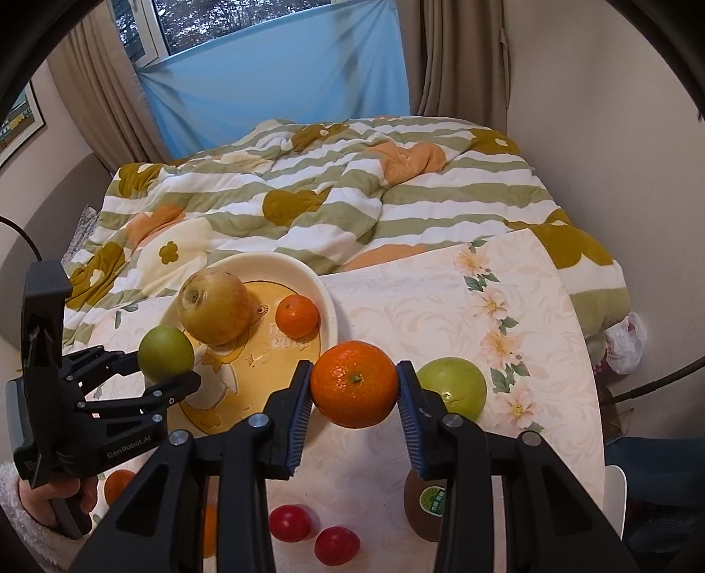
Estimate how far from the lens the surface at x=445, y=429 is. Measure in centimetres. Around 7.1 cm.
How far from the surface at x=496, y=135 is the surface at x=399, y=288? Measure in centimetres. Around 92.5 cm.
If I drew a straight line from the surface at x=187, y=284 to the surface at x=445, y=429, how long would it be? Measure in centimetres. Around 23.1 cm.
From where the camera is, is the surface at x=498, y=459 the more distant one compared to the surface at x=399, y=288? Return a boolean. False
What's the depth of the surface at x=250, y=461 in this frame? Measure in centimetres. Around 5.8 cm.
